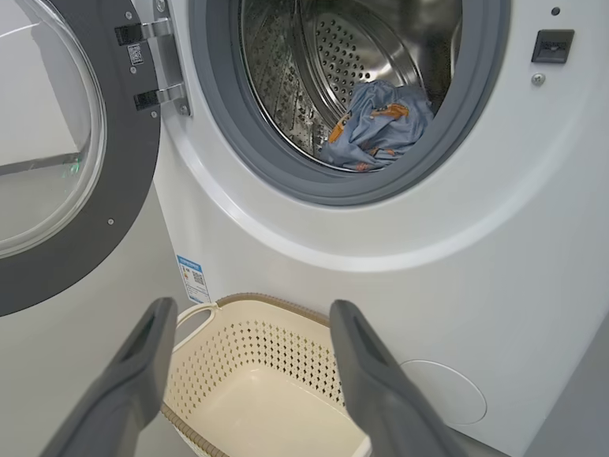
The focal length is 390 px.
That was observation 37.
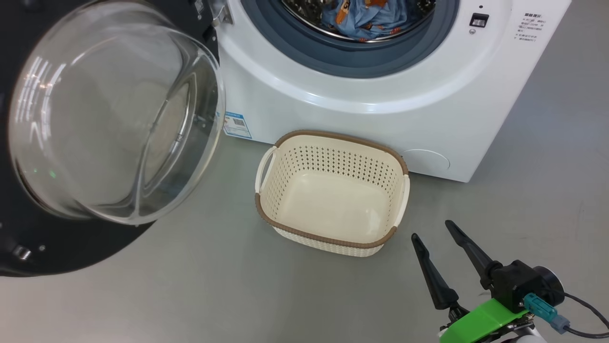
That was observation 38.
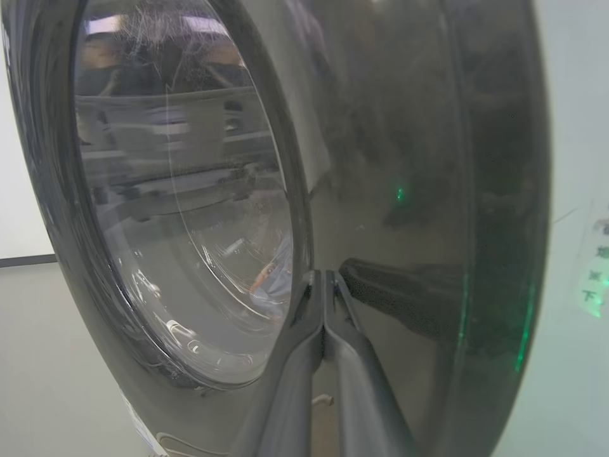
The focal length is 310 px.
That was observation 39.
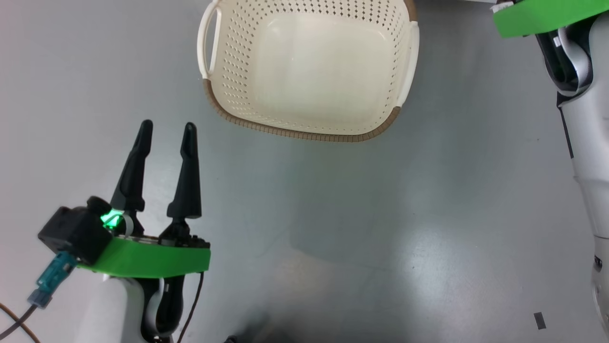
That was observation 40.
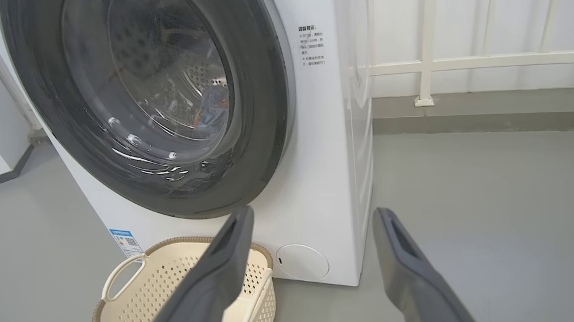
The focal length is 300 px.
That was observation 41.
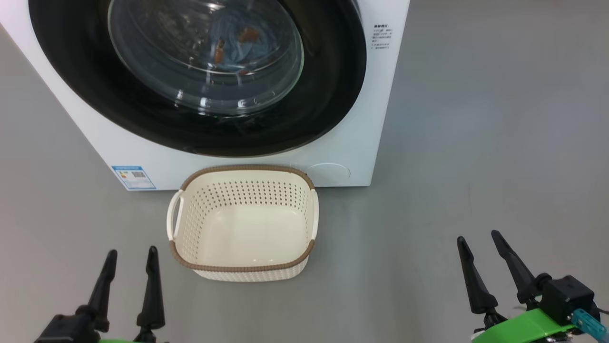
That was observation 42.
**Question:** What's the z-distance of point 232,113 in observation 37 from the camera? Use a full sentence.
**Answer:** From where the picture was taken, point 232,113 in observation 37 is about 478 millimeters away.

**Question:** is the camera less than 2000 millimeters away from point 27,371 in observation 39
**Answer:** Yes.

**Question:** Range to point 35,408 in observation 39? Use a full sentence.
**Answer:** From the lens, point 35,408 in observation 39 is about 628 millimeters away.

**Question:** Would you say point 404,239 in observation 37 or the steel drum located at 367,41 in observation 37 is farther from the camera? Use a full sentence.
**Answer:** Between point 404,239 in observation 37 and the steel drum located at 367,41 in observation 37, the more distant from the lens is the steel drum located at 367,41 in observation 37.

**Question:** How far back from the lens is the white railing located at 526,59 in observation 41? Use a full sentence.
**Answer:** The distance between the lens and the white railing located at 526,59 in observation 41 is 1022 millimeters.

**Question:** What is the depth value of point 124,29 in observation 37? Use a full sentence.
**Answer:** Along the camera's viewing axis, point 124,29 in observation 37 is 410 millimeters out.

